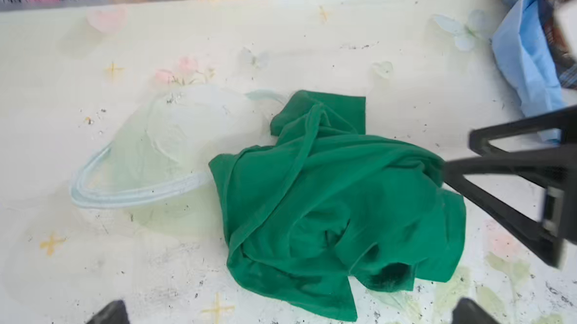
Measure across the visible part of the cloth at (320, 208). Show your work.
Actual size: about 20.5 cm
Endpoints: (228, 248), (439, 157)
Size in pixels = sqrt((439 - 228)^2 + (248 - 157)^2) = 230 px
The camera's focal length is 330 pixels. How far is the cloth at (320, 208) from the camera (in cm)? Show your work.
Depth = focal length * actual size / size in pixels = 330 * 20.5 / 230 = 29.4 cm
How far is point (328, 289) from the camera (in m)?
0.33
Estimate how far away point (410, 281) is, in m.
0.31
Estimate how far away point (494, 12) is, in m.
0.58
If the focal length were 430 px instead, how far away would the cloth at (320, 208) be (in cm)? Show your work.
Depth = focal length * actual size / size in pixels = 430 * 20.5 / 230 = 38.3 cm
